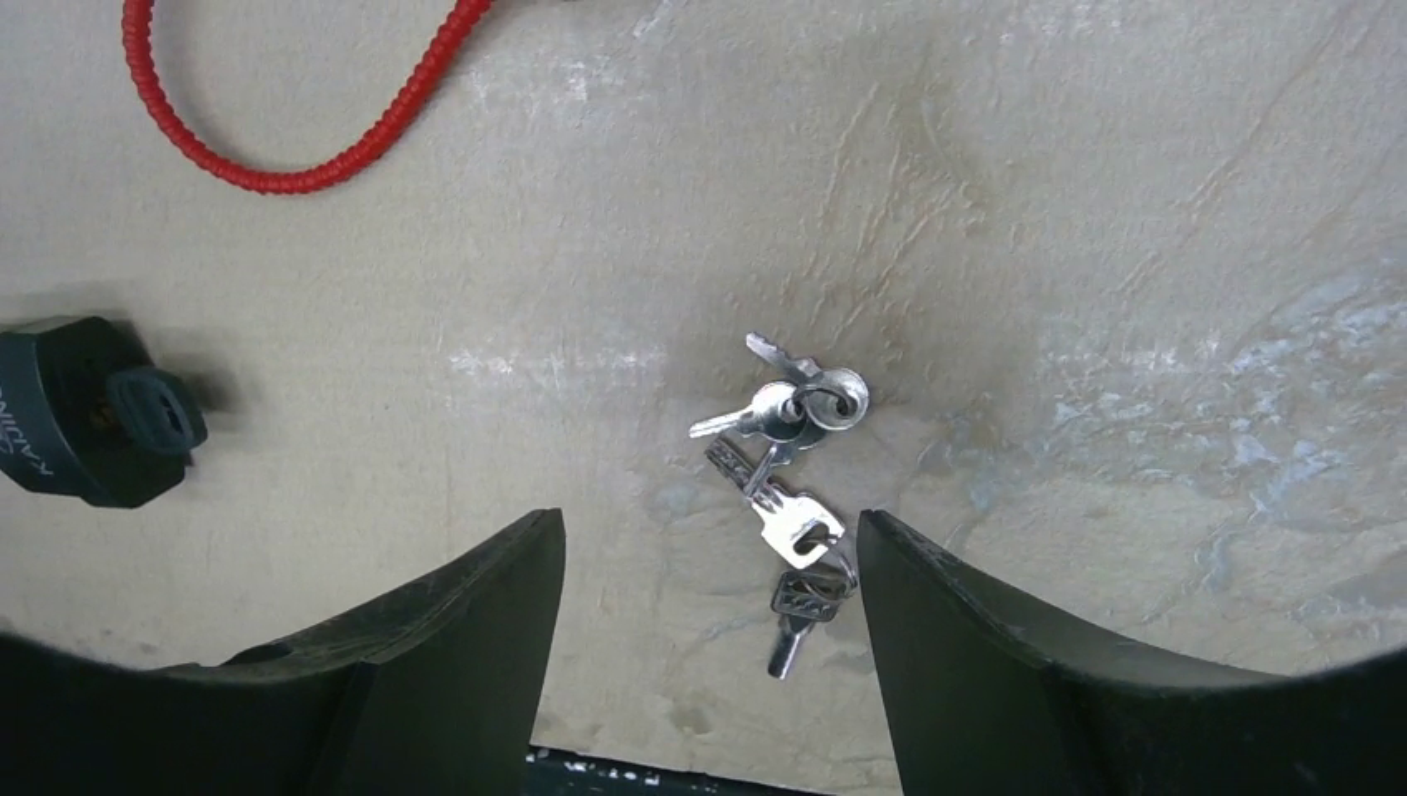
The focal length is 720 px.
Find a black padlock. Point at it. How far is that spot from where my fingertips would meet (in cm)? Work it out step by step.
Where the fingertips would meet: pixel (707, 535), depth ≈ 14.8 cm
Black padlock: pixel (100, 413), depth ≈ 20.5 cm
Forward = object depth − fingertip depth = 20.5 − 14.8 = 5.7 cm
Right of the fingertips ≈ -17.6 cm
Down from the fingertips ≈ -2.4 cm
Total distance = √(forward² + right² + down²) = √(5.7² + (-17.6)² + (-2.4)²) = 18.7 cm
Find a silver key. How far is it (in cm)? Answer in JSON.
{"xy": [803, 529], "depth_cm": 18.6}
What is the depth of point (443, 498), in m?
0.21
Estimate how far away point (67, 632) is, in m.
0.29
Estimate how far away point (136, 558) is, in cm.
26.0
